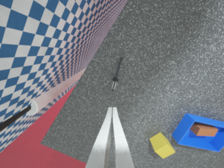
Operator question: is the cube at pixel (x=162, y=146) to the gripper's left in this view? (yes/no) no
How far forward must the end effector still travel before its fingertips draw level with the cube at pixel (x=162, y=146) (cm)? 14.5cm
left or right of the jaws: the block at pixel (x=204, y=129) right
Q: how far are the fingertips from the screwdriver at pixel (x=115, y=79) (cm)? 17.6cm
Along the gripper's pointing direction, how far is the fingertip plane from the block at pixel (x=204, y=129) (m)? 0.163m
